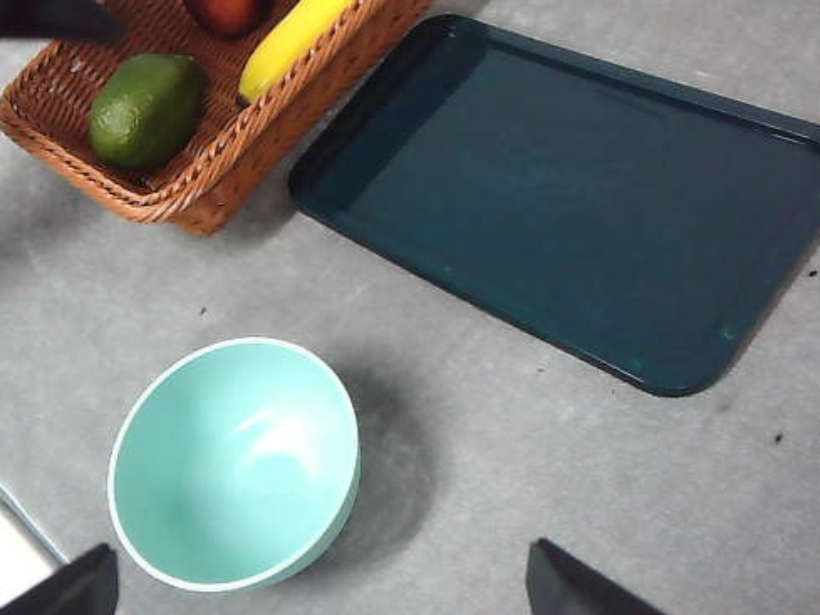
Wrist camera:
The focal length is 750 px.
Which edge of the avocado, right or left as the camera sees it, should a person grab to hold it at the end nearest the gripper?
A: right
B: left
A: right
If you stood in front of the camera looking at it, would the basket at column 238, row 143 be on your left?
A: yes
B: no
B: no
